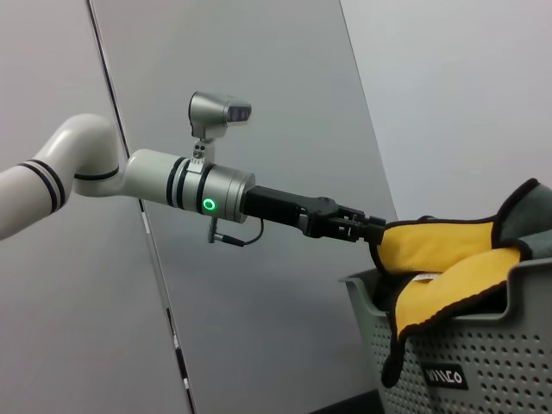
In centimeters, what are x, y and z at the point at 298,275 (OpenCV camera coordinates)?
(2.5, 9.9, 76.7)

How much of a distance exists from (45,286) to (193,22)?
0.412m

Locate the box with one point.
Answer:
(499, 344)

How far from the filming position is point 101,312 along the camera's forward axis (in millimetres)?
656

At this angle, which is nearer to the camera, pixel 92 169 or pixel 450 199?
pixel 92 169

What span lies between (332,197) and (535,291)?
0.467m

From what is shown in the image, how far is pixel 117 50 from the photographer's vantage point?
0.716 metres

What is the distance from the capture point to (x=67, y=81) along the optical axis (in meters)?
0.692

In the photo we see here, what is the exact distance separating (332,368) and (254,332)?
13.1cm

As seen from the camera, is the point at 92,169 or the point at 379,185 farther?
the point at 379,185

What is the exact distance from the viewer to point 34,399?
0.627m

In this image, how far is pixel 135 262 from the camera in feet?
2.234

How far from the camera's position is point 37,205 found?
46.9cm

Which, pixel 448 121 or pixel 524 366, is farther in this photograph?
pixel 448 121

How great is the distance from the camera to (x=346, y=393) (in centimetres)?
76.1

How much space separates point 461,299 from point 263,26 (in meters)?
0.536

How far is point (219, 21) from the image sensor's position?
30.27 inches

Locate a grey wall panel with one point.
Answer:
(260, 103)

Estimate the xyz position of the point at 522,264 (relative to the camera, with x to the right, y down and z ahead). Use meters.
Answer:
(0.163, 0.038, 0.358)
